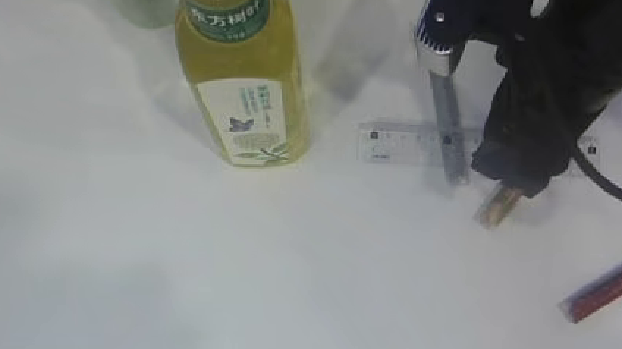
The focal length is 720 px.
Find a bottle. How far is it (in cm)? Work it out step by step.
Location: (233, 30)
Edge pixels: (177, 40), (293, 24)
Size in pixels = √((293 − 177)² + (40 − 24)²) = 117 px
Actual size ≈ 5.9 cm
Depth = focal length × actual size ÷ size in pixels = 720 × 5.9 ÷ 117 = 36.3 cm
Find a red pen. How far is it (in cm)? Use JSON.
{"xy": [596, 296], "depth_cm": 47.0}
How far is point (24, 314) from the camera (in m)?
0.458
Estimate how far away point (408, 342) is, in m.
0.466
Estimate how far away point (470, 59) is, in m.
0.526
